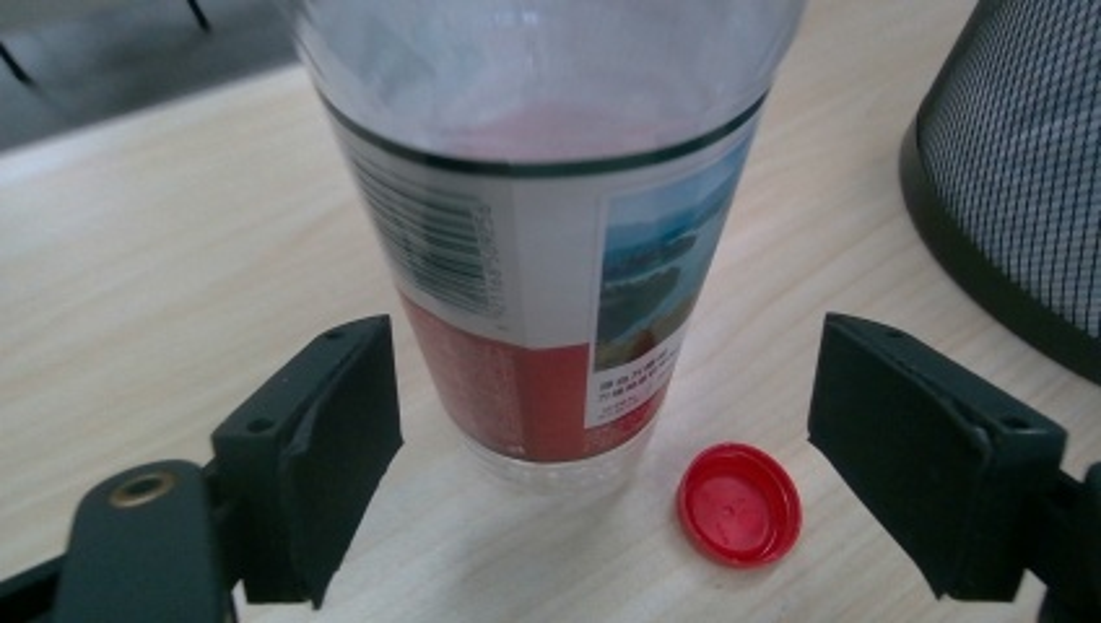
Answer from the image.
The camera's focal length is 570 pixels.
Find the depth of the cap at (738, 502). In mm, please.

163 mm

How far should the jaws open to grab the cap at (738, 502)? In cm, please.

3.3 cm

